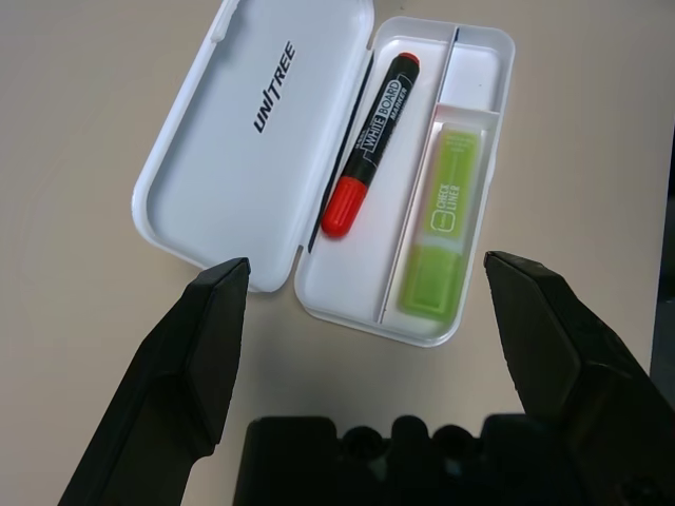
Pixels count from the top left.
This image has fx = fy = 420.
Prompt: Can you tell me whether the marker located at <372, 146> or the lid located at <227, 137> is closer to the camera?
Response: the lid

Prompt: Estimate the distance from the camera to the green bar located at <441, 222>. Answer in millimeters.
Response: 220 mm

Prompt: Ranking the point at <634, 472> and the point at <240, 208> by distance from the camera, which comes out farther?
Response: the point at <240, 208>

